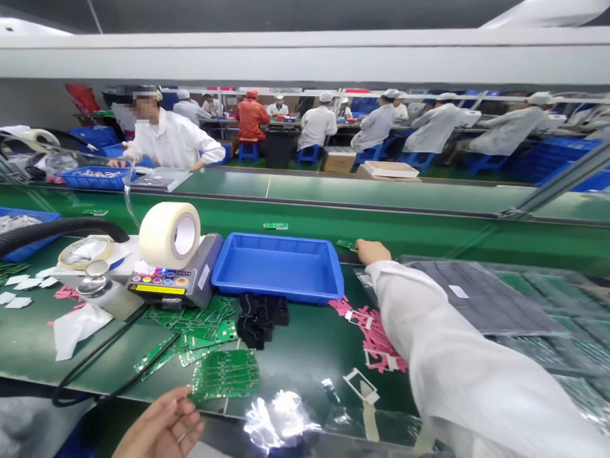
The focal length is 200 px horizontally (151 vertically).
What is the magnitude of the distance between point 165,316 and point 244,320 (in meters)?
0.15

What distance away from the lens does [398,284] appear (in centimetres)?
39.8

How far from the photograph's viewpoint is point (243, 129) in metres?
2.94

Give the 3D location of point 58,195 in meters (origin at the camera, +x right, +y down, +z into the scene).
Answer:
(-1.282, -0.236, 0.737)

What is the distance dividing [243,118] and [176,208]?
3.53 metres

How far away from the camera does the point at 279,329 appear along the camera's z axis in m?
0.36

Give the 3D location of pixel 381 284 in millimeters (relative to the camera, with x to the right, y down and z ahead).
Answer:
(133, 134, 421)

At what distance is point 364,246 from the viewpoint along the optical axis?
0.55 metres

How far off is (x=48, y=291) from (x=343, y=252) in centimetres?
73.2

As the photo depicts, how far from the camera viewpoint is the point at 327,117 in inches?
120.24

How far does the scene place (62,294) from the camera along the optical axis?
292mm

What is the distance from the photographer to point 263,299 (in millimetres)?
388

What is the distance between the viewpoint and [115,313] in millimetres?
279

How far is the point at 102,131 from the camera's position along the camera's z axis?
2.58 metres

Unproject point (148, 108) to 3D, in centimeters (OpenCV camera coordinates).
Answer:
(-75.6, -79.8, 79.6)

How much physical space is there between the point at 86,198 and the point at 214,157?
74.0 centimetres
